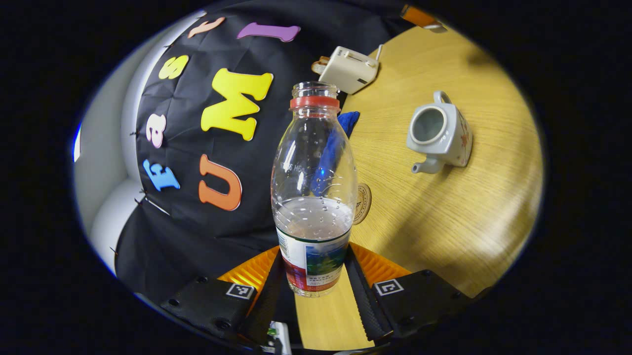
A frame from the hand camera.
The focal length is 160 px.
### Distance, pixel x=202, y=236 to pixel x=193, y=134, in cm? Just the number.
66.5

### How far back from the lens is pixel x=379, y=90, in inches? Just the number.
13.6

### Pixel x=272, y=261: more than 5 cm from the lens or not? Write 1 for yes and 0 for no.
1

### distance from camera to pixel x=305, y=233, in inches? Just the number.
3.7

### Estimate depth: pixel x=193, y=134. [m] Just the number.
0.568

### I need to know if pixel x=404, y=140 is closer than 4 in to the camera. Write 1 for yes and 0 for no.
0

